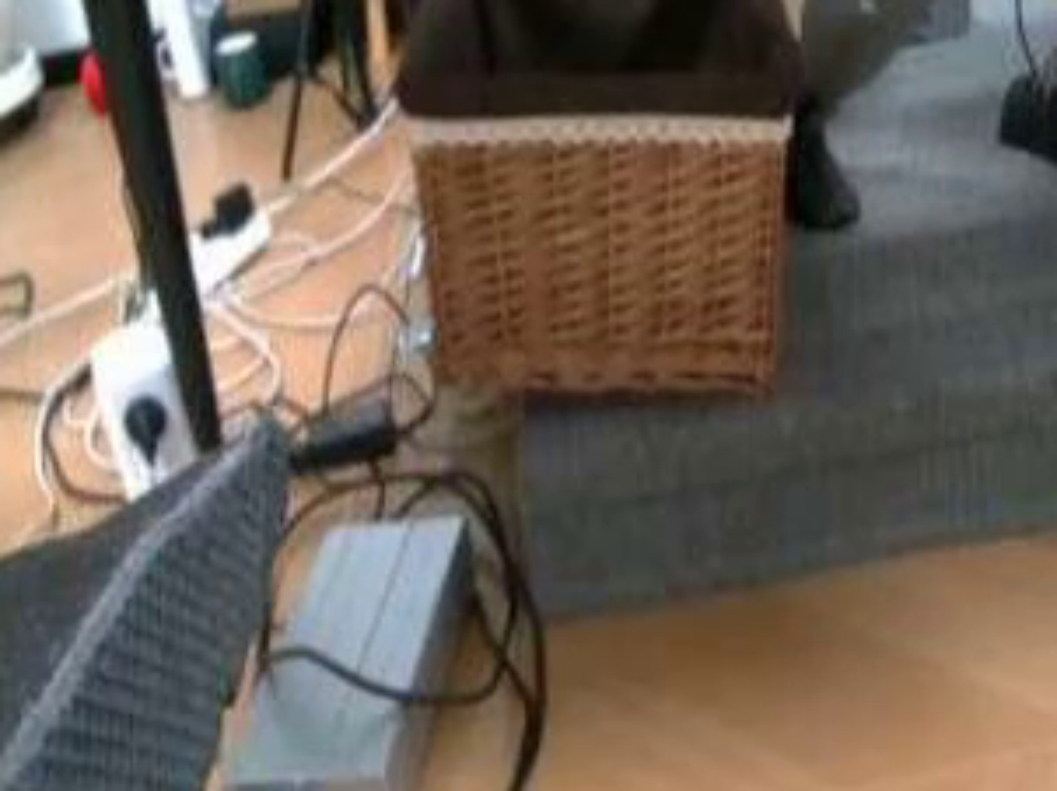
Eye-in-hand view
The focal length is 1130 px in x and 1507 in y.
What is the true length of the wicker basket at [607, 243], not its size in pixels (inches)?
11.4 in
What is the Euclidean distance between the wicker basket at [607, 243] and the grey power brick at [334, 750] (inches)?
14.4 in
